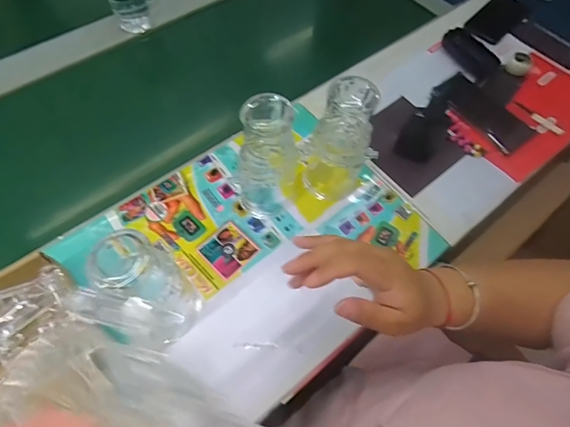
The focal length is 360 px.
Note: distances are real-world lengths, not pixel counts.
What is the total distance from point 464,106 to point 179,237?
554 millimetres

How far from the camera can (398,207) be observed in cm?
51.0

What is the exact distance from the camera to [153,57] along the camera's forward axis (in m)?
0.764

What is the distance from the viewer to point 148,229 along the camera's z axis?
476 millimetres

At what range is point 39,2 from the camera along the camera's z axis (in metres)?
1.424

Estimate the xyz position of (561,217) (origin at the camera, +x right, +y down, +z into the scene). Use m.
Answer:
(0.611, 0.009, 0.786)

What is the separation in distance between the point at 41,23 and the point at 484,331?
1.868 metres

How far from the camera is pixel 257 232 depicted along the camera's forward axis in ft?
1.594

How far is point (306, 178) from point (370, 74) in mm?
402

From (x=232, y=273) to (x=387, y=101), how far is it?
538mm

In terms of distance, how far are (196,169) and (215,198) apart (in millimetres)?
57

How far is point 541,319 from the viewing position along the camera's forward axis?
35.1 cm

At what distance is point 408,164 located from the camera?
1.862 ft

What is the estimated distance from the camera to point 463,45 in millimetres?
646

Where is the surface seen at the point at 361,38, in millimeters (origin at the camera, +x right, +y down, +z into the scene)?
(218, -500, 1019)

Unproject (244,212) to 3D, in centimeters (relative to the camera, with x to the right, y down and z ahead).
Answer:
(-5.8, -0.1, 50.0)

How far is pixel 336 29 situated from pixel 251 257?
84.3cm

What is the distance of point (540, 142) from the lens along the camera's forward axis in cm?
64.5

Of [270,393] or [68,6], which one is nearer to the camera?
[270,393]

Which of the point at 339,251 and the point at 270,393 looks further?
the point at 270,393

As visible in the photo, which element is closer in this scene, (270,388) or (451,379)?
(451,379)

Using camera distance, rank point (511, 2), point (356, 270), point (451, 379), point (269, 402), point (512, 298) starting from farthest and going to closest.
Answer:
point (511, 2) → point (269, 402) → point (512, 298) → point (451, 379) → point (356, 270)

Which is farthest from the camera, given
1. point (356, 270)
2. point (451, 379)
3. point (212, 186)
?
point (212, 186)
